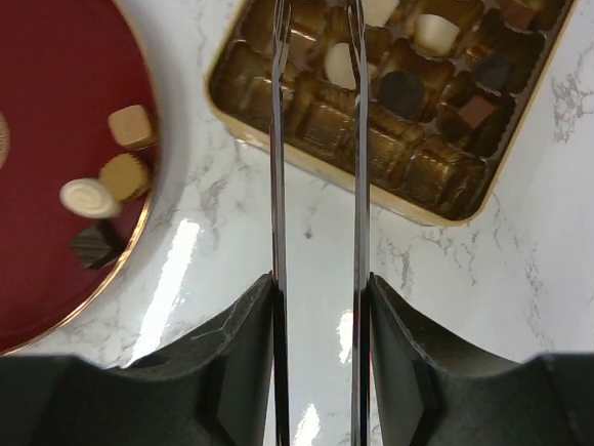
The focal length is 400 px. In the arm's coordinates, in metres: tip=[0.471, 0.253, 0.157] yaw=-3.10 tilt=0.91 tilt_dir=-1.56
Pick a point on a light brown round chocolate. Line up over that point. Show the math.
Light brown round chocolate: at (124, 174)
Where the gripper would land: (314, 267)
Offset right in the image ≈ -0.124 m
Offset up in the image ≈ 0.063 m
Image right, in the arm's axes = (cos(yaw), sin(yaw)) = (cos(-3.10), sin(-3.10)) = (-0.999, -0.042)
Image up, in the arm's axes = (-sin(yaw), cos(yaw)) = (0.042, -0.999)
Move = offset right × image right + offset up × image up = -0.124 × (-0.999, -0.042) + 0.063 × (0.042, -0.999) = (0.127, -0.058) m
Target = tip + move = (0.471, 0.253) + (0.127, -0.058) = (0.598, 0.195) m
Distance to move = √(0.127² + (-0.058)²) = 0.140 m
Lined up already (within 0.02 m)? 0.140 ≥ 0.02, so no
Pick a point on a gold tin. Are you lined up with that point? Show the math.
Gold tin: at (435, 167)
Where the gripper would land: (314, 267)
Offset right in the image ≈ 0.087 m
Offset up in the image ≈ 0.070 m
Image right, in the arm's axes = (cos(yaw), sin(yaw)) = (cos(-3.10), sin(-3.10)) = (-0.999, -0.042)
Image up, in the arm's axes = (-sin(yaw), cos(yaw)) = (0.042, -0.999)
Move = offset right × image right + offset up × image up = 0.087 × (-0.999, -0.042) + 0.070 × (0.042, -0.999) = (-0.084, -0.074) m
Target = tip + move = (0.471, 0.253) + (-0.084, -0.074) = (0.387, 0.179) m
Distance to move = √((-0.084)² + (-0.074)²) = 0.112 m
Lined up (within 0.02 m)? 0.112 ≥ 0.02, so no
